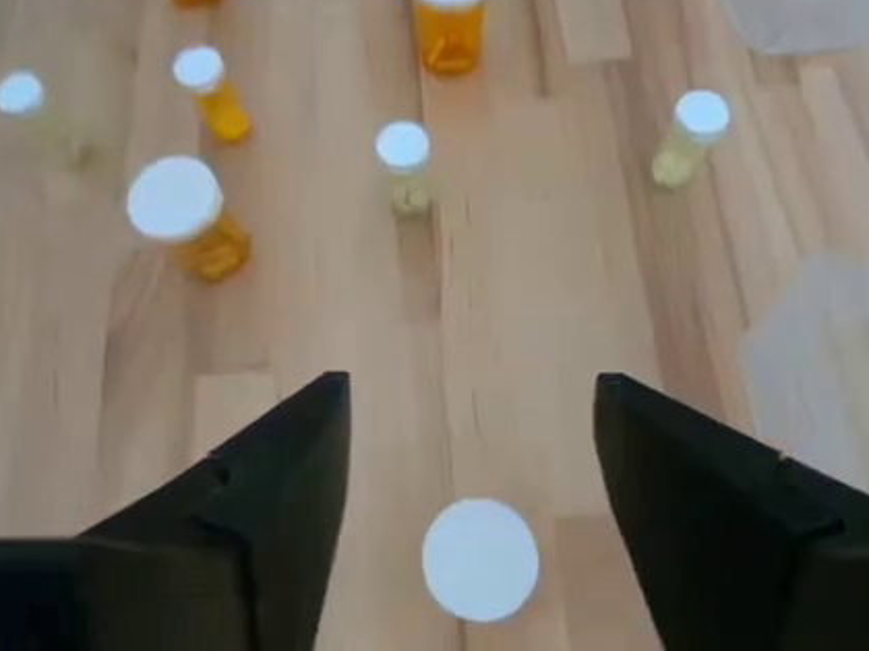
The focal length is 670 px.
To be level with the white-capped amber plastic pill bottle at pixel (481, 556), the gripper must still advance 4 in.
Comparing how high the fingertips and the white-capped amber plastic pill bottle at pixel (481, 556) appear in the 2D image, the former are higher.
